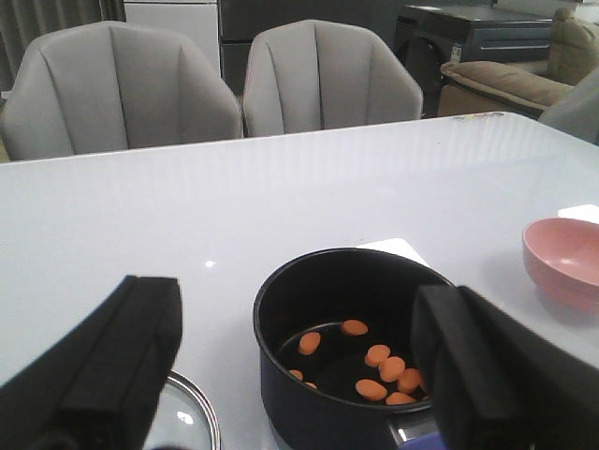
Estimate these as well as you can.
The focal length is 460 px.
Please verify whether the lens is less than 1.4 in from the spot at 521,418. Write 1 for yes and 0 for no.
0
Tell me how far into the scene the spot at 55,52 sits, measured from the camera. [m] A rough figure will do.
About 0.97 m.
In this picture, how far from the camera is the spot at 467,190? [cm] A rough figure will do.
About 73 cm.
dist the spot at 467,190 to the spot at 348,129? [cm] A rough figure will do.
About 31 cm.
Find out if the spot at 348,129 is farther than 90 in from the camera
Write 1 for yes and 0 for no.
0
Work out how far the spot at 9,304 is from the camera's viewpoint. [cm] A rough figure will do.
About 48 cm.
